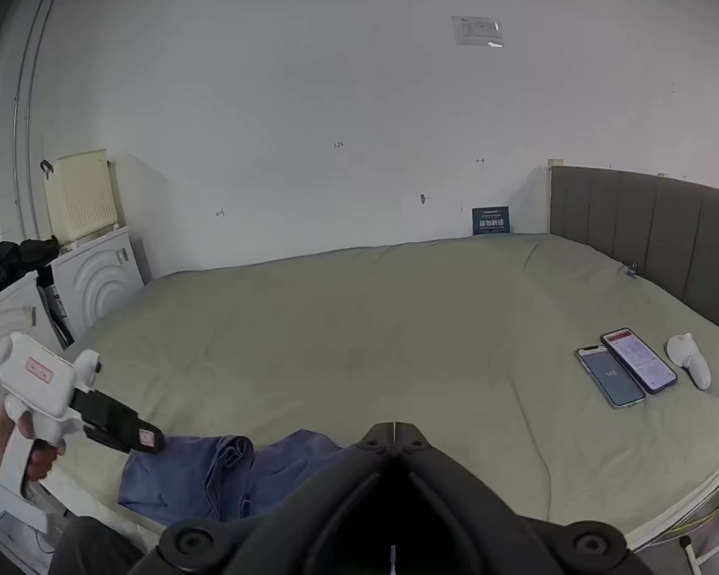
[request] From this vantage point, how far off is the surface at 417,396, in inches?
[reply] 15.7 in
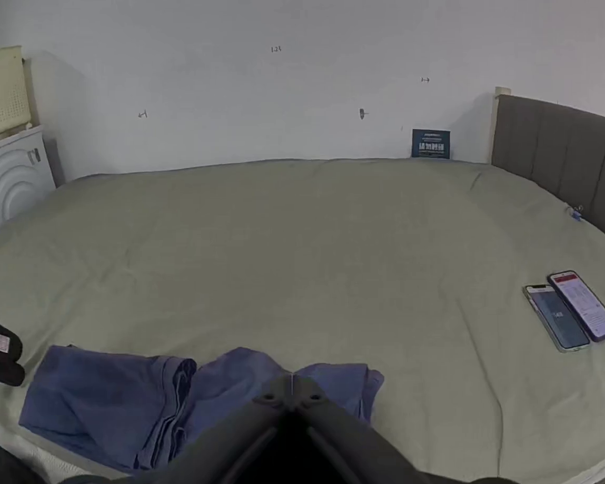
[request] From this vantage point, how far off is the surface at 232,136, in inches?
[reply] 48.0 in
